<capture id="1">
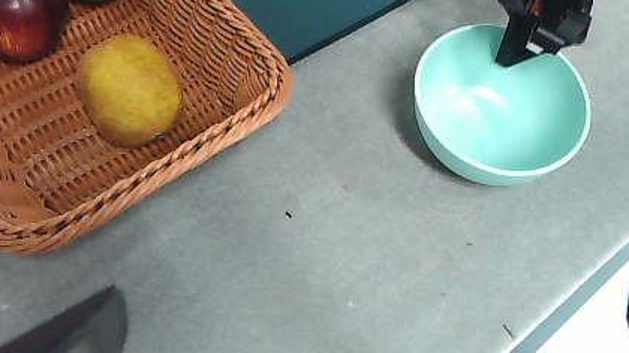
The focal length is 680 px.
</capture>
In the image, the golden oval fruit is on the left.
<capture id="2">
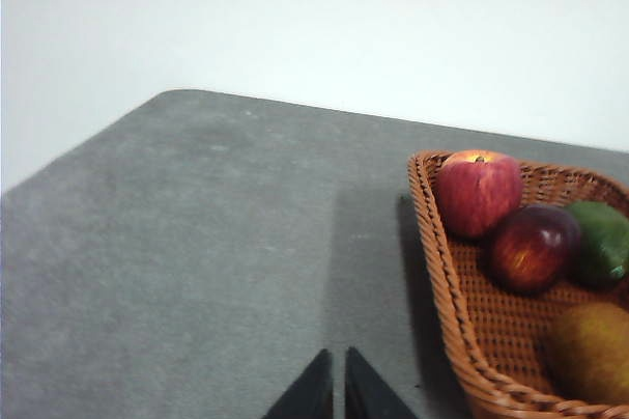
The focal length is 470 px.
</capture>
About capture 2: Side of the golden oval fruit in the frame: right.
